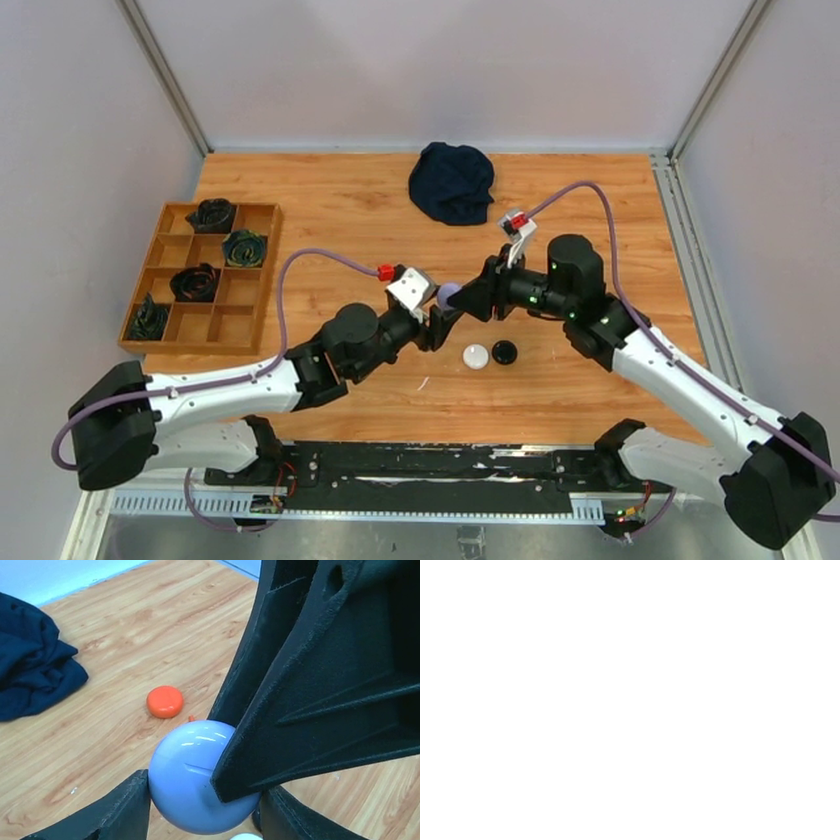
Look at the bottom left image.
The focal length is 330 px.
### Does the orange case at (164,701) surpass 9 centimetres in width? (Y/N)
N.

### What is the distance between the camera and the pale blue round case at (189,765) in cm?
12.8

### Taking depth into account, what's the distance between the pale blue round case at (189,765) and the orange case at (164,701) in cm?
30.9

